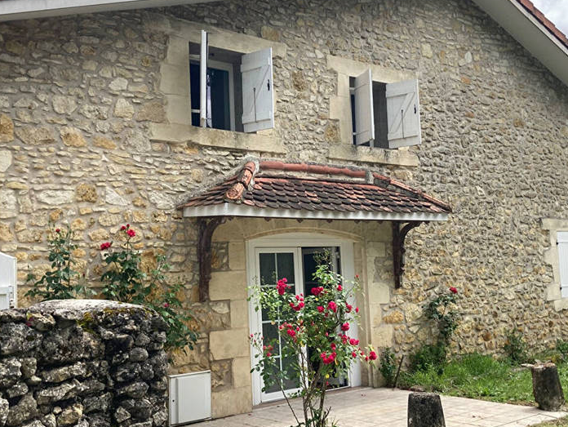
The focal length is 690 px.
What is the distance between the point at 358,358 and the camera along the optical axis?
8750 millimetres

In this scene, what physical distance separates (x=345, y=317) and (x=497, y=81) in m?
5.08

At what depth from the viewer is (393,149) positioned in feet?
30.4

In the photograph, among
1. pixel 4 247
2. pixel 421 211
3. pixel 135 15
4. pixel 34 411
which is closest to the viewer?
pixel 34 411

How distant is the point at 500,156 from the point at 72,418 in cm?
870

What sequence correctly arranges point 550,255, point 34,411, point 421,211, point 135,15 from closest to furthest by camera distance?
point 34,411, point 135,15, point 421,211, point 550,255

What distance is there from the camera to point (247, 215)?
21.5 feet

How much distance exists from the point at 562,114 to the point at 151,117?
8.24 metres

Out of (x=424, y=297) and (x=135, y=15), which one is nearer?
(x=135, y=15)

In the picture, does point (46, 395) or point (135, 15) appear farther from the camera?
point (135, 15)

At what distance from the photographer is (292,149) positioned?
8130mm

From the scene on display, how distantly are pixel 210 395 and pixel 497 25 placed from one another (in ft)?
25.3

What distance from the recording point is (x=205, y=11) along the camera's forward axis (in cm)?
749

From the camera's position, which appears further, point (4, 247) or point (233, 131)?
point (233, 131)

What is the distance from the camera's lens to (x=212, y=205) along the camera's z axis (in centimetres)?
647

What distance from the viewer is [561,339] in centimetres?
1163

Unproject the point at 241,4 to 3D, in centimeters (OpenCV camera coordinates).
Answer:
(-48, -239, 786)

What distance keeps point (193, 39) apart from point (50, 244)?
2.69 metres

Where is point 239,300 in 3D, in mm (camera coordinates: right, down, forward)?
(-478, 928, 7389)

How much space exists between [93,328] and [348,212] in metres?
3.96

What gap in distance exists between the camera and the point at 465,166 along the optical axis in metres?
10.3

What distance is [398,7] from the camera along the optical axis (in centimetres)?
970

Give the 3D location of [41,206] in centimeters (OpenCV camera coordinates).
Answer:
(-217, -6, 613)
